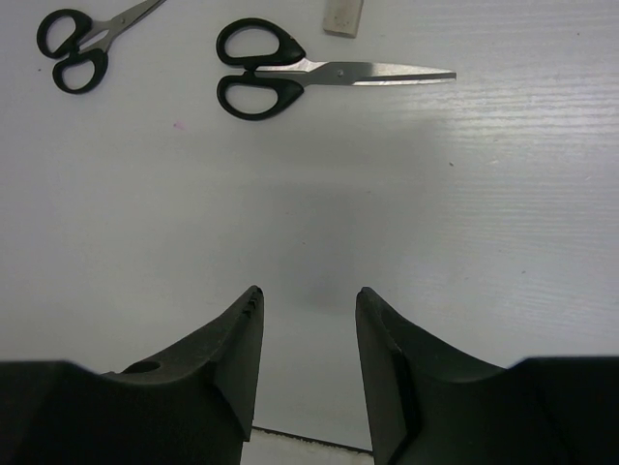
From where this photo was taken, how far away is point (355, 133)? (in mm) 254mm
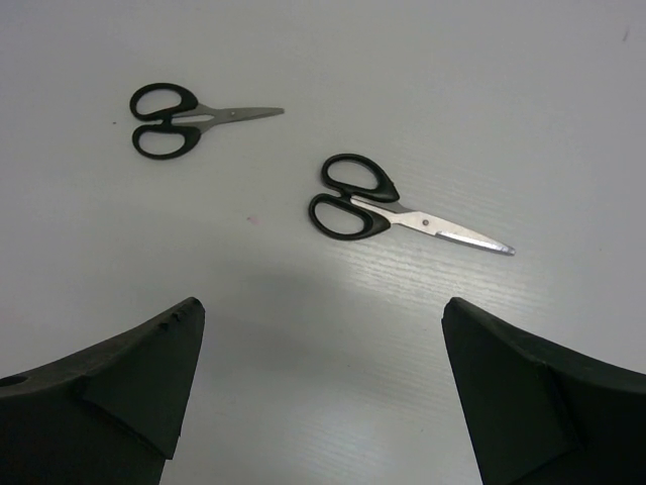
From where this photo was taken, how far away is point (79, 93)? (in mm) 307mm
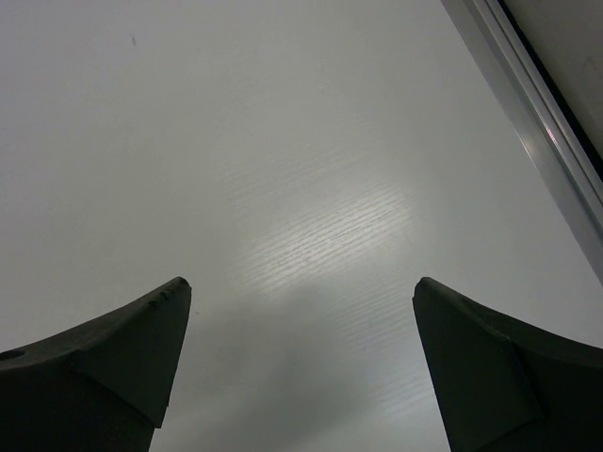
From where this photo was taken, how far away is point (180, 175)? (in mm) 309mm
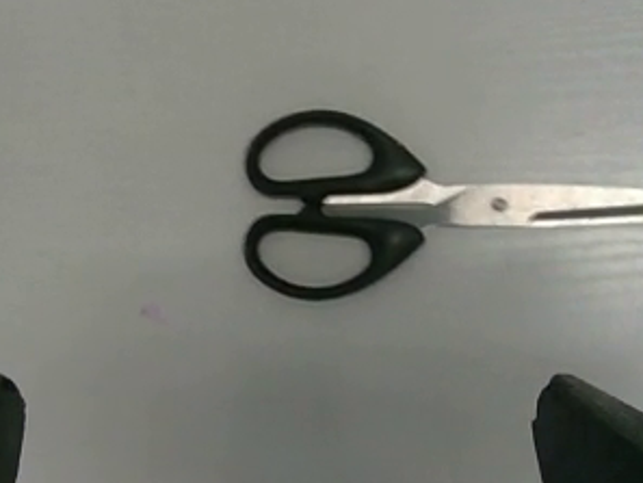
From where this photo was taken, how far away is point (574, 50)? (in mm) 278mm
